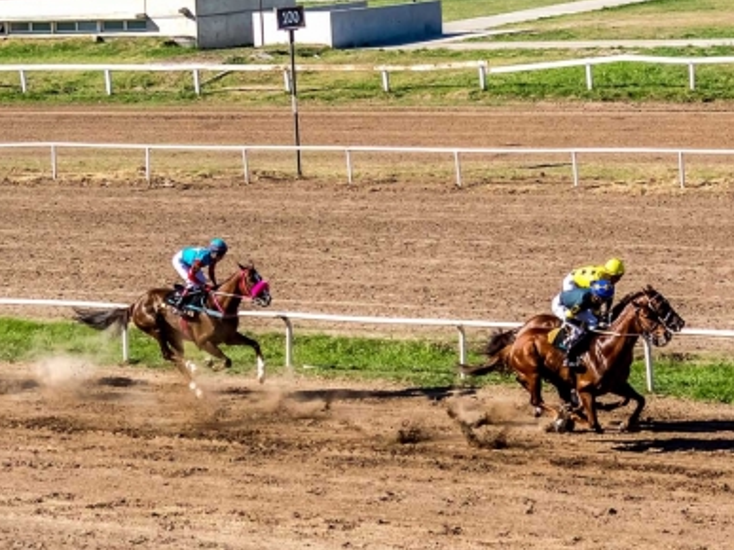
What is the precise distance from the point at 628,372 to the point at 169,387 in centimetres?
484

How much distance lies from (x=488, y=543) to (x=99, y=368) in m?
7.63

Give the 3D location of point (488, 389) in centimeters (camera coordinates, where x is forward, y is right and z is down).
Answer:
(2112, 111, 105)

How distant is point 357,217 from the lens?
2897 cm

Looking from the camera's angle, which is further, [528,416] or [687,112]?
[687,112]

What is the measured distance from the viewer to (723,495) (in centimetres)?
1703

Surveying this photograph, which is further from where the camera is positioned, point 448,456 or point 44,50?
point 44,50

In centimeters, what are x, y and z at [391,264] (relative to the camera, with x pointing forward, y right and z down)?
(2609, 28, -12)

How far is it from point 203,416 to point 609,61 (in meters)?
18.3

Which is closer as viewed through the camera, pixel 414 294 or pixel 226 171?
pixel 414 294

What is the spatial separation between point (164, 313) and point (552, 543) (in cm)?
651

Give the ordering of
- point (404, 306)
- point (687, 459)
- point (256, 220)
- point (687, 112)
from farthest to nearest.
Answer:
point (687, 112) > point (256, 220) > point (404, 306) > point (687, 459)

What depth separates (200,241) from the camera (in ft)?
91.7

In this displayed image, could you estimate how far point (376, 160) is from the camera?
32.7m

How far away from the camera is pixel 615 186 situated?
1166 inches

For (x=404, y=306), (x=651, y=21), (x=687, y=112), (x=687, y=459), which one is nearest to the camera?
(x=687, y=459)

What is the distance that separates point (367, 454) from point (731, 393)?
137 inches

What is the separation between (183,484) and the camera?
18284 millimetres

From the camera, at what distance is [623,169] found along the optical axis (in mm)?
30672

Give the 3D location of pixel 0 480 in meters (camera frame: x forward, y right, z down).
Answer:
(18.64, -2.97, 1.67)

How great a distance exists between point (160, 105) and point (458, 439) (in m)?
20.6

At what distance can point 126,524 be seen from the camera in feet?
56.3

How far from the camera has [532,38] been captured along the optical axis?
4337 centimetres
